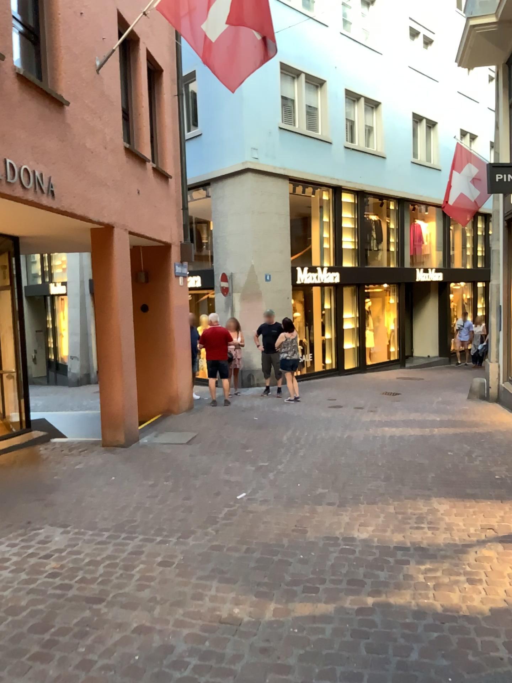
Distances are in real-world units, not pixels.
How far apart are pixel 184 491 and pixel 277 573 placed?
180 centimetres

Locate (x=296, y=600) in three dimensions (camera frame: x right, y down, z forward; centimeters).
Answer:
(20, 130, 279)

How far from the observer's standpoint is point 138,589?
288 centimetres

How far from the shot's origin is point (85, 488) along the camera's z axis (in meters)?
4.73

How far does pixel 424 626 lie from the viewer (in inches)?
98.5

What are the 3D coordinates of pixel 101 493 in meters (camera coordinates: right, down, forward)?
(-1.24, 1.29, 4.61)

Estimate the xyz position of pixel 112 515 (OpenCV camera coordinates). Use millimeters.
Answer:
(-1023, 1295, 4082)

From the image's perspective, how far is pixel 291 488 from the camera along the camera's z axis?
4836 mm

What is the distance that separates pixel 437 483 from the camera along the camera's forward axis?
4840 mm

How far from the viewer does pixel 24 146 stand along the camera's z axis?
15.2ft

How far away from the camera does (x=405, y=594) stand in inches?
111

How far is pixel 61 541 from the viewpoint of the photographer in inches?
139

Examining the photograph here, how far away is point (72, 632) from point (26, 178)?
354cm

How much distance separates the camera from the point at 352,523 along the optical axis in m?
3.94

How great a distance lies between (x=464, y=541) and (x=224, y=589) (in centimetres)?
157
